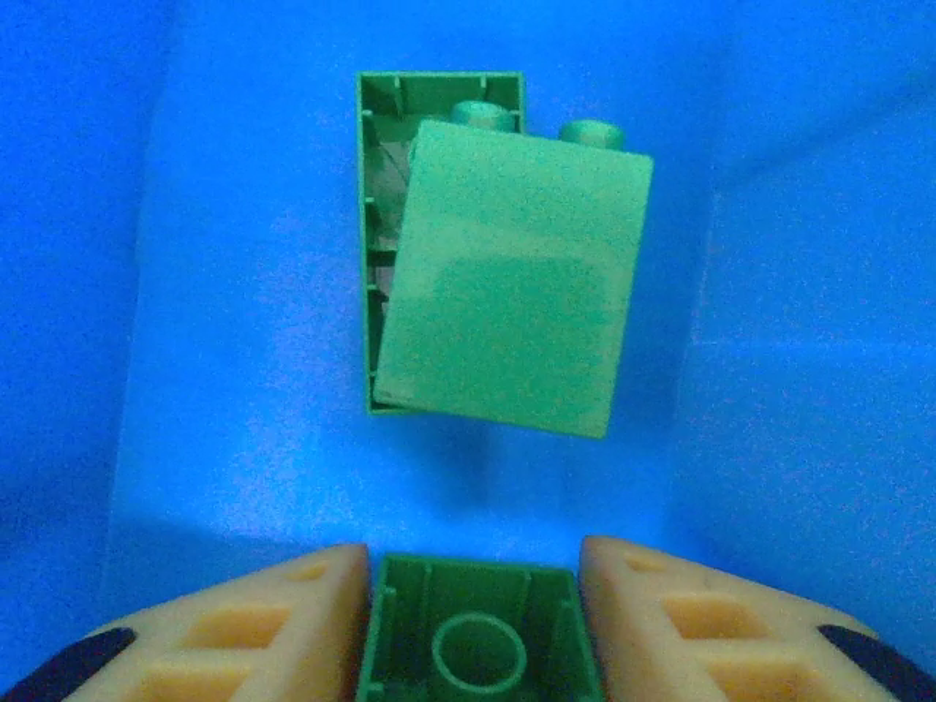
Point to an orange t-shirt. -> This photo doesn't show any orange t-shirt.
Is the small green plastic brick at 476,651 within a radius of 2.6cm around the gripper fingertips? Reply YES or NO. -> YES
